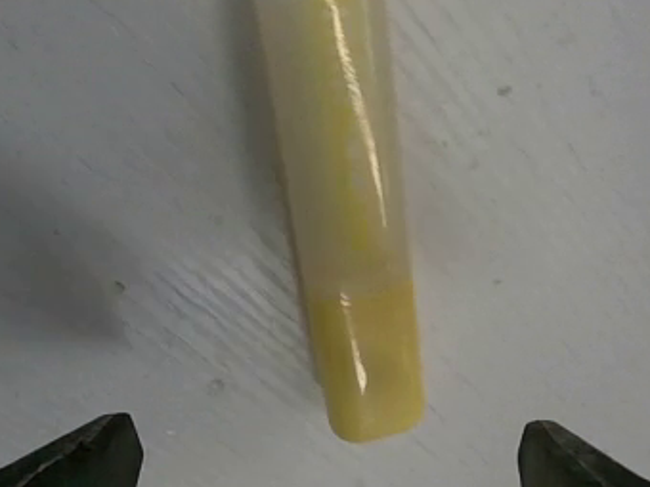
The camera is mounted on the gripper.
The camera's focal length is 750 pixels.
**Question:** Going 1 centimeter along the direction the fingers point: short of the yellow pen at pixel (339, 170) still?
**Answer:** yep

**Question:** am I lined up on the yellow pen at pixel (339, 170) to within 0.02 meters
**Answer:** nope

